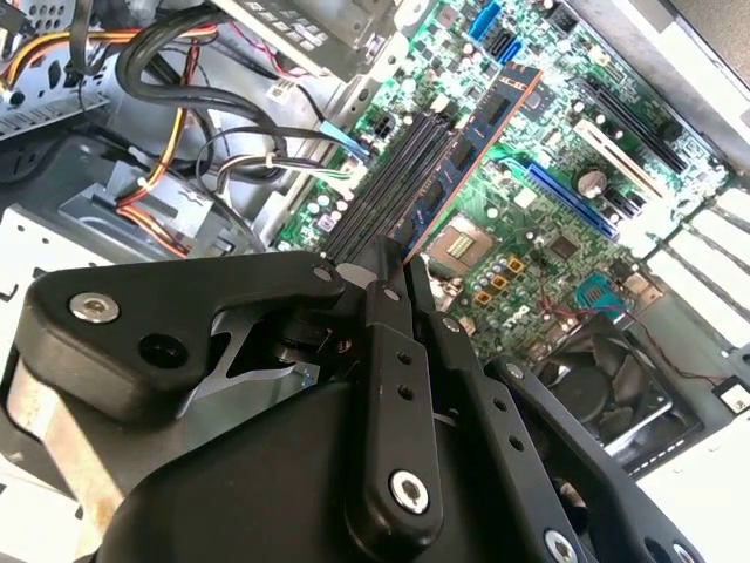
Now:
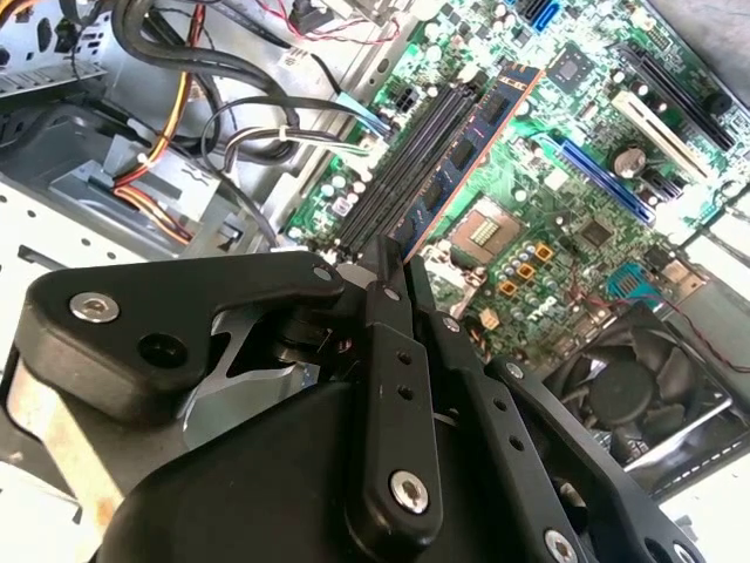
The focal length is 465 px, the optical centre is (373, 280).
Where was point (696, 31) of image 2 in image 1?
[646, 68]
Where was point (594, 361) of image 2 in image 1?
[561, 367]
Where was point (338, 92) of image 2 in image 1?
[321, 120]
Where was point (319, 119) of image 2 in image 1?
[303, 146]
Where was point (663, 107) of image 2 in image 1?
[620, 134]
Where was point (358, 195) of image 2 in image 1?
[341, 212]
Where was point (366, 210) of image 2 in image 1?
[349, 226]
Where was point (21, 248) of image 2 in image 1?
[36, 270]
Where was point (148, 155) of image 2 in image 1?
[147, 179]
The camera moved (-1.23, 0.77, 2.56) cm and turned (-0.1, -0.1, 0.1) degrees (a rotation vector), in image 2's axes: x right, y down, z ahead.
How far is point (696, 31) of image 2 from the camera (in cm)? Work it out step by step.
Same point in image 1: (646, 68)
Lens distortion: small
With the camera's turn undone = (646, 68) rotated by (0.1, 0.1, -0.1) degrees = (647, 66)
Shift in x = 647 - 696 = -49 px
Pixels from centre = 647 - 373 = 274 px
Depth = (focal length * move right - pixels from centre * move ahead) / shift = (465 * (-1.23) - 274 * 2.56) / (-49) = (-571.95 - 701.44) / (-49) = -1273.39 / (-49) = 26.0 cm
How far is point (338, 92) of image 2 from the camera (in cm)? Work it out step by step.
Same point in image 1: (321, 120)
Lens distortion: small
With the camera's turn undone = (321, 120) rotated by (0.1, 0.1, -0.1) degrees = (322, 119)
Shift in y = 119 - 92 = 27 px
Pixels from centre = 119 - 280 = -161 px
Depth = (focal length * move down - pixels from centre * move ahead) / shift = (465 * 0.77 - (-161) * 2.56) / 27 = (358.05 - (-412.16)) / 27 = 770.21 / 27 = 28.5 cm
